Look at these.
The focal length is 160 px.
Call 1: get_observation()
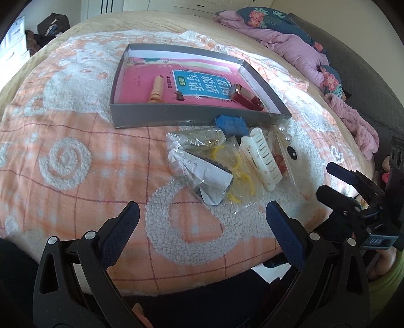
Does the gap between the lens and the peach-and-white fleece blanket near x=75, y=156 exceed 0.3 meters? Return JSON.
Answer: {"result": false}
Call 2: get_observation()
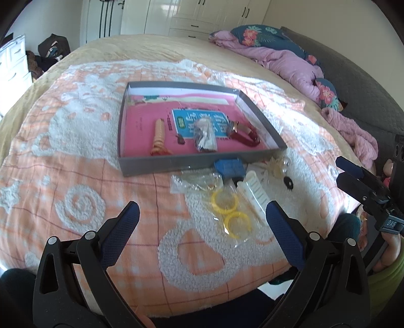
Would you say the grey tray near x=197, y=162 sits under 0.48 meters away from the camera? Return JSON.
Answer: {"result": true}
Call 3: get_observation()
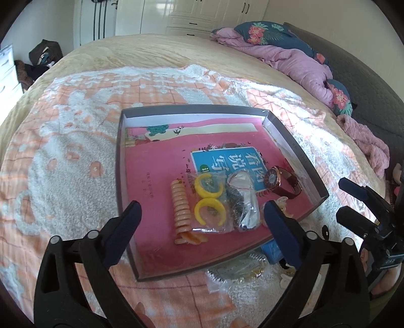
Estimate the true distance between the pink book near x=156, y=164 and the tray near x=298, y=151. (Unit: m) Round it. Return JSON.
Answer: {"result_m": 0.26}
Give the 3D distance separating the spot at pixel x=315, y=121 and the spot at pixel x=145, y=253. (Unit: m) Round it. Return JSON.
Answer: {"result_m": 0.61}
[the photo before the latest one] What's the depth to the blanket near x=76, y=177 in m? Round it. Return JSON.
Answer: {"result_m": 0.16}
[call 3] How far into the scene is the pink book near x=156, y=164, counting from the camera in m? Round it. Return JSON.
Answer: {"result_m": 0.21}
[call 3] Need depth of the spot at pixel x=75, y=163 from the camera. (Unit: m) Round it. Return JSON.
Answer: {"result_m": 0.17}
